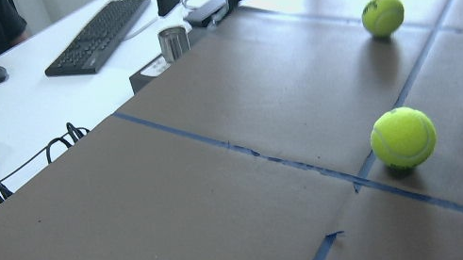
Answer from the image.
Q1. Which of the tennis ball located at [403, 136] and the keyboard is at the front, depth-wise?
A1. tennis ball

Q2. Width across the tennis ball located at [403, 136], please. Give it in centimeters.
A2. 6.5

